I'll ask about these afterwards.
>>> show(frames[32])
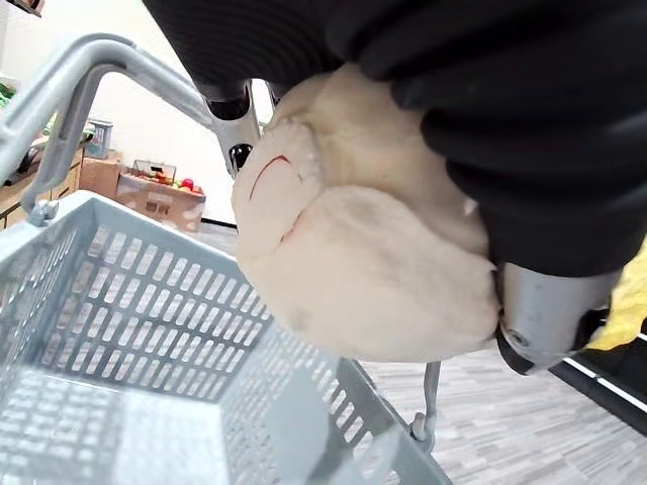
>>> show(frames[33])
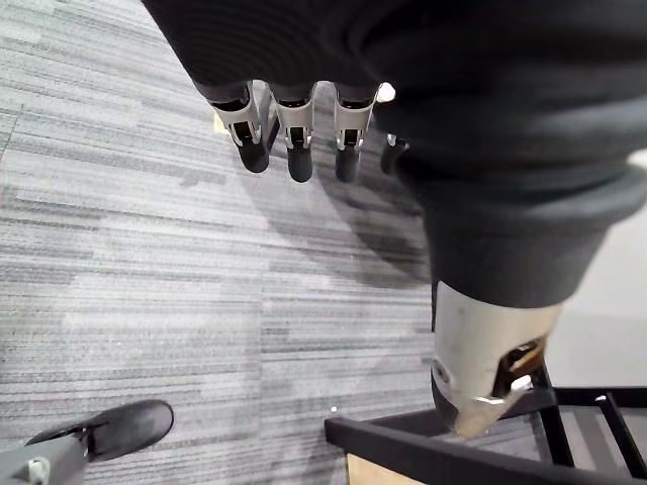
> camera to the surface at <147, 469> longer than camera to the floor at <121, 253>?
No
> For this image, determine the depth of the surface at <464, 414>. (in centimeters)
9.3 cm
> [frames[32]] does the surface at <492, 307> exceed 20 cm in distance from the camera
No
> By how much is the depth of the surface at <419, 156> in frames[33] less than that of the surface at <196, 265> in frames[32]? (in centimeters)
25.7 cm
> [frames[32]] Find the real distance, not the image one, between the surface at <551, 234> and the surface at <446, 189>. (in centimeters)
2.2 cm
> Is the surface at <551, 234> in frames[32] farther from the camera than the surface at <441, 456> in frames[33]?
No
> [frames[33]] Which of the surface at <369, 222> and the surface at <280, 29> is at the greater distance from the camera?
The surface at <369, 222>
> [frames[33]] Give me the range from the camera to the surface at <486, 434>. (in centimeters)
75.4 cm
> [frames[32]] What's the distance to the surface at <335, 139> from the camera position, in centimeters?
7.0 cm
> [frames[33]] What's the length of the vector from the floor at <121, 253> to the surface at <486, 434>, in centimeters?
90.2 cm
